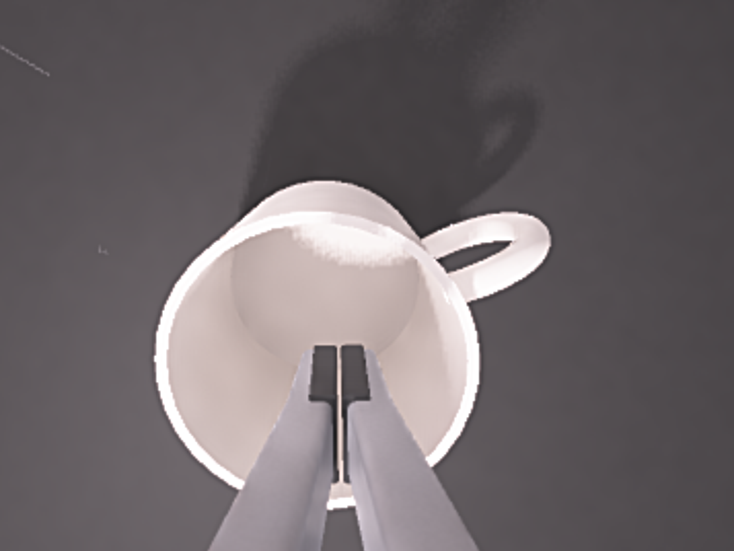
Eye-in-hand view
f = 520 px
(1) If I'm looking through this camera, how far away is the mug at (329, 303)?
Solution: approximately 232 mm
(2) What's the z-distance of the spot at (173, 64) from the camera?
Solution: approximately 206 mm
(3) Estimate the camera's range to the spot at (75, 438).
Solution: approximately 247 mm
(4) Which is nearer to us in this shot, the spot at (617, 81) or the spot at (523, 539)?
Solution: the spot at (617, 81)
(5) What depth would a depth sensor at the camera report for the spot at (704, 260)?
Solution: approximately 241 mm
(6) Distance from the mug at (329, 303) to the spot at (634, 122)?
Solution: approximately 148 mm
(7) What's the depth to the spot at (52, 21)?
Solution: approximately 199 mm
